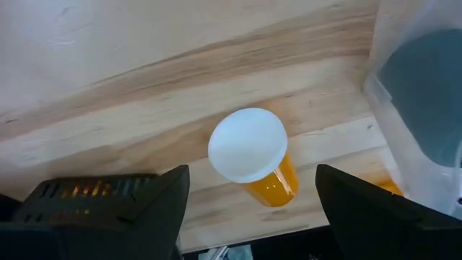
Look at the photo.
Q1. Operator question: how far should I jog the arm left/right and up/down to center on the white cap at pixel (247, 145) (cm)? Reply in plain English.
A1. Translate 0.3 cm left and 0.5 cm up.

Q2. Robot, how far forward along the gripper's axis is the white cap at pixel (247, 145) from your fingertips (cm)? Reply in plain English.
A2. It's 2.0 cm.

